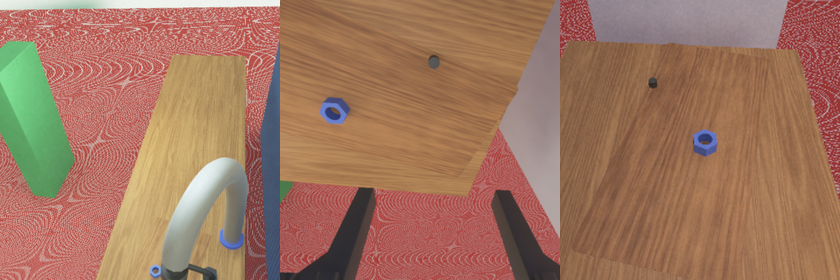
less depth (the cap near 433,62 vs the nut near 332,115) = cap
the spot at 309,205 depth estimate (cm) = 171
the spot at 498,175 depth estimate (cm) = 144
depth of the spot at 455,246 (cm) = 214
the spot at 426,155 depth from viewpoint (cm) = 40
